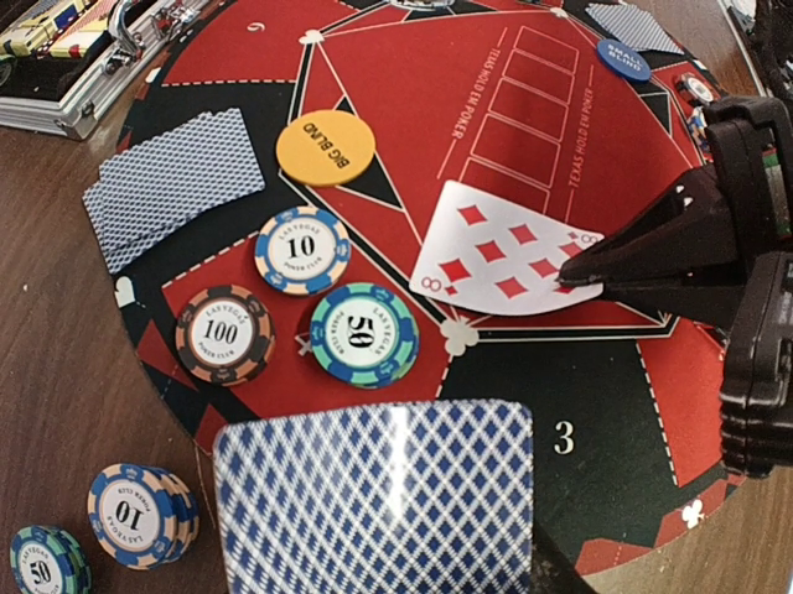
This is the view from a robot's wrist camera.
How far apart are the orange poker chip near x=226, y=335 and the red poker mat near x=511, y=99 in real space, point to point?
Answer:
0.201 m.
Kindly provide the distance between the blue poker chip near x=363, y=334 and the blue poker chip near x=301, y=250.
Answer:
0.044 m.
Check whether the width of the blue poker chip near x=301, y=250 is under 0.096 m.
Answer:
Yes.
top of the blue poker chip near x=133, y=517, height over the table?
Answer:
0.021 m.
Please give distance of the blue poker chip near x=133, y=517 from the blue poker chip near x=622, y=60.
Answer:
0.399 m.
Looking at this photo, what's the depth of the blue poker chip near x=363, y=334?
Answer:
0.158 m.
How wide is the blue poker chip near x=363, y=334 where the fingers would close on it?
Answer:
0.041 m.
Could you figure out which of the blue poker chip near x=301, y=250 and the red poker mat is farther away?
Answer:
The red poker mat.
